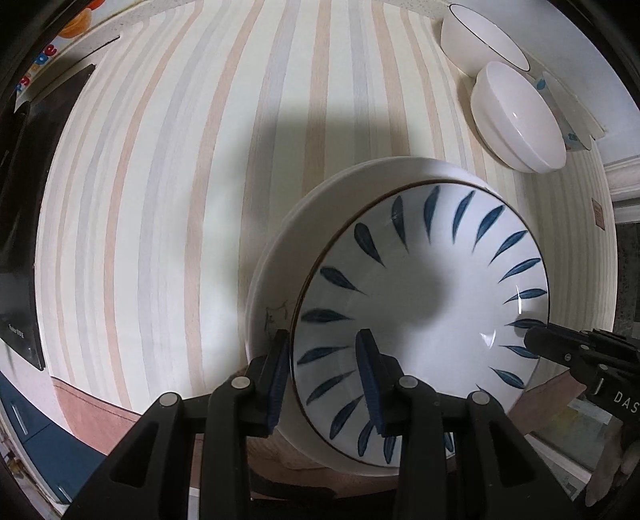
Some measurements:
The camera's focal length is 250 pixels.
The striped table near <159, 180> is how far from the plain white plate near <303, 223>?
a: 13.2 cm
b: 9.2 cm
c: 6.4 cm
a
Is the striped table near <159, 180> nearer to the camera than the plain white plate near <303, 223>, or the other way round?
a: the plain white plate
b: the striped table
a
Please compute the straight-line distance between the spot at pixel <390, 302> and the spot at pixel <441, 310>.
a: 8.0 cm
b: 3.9 cm
b
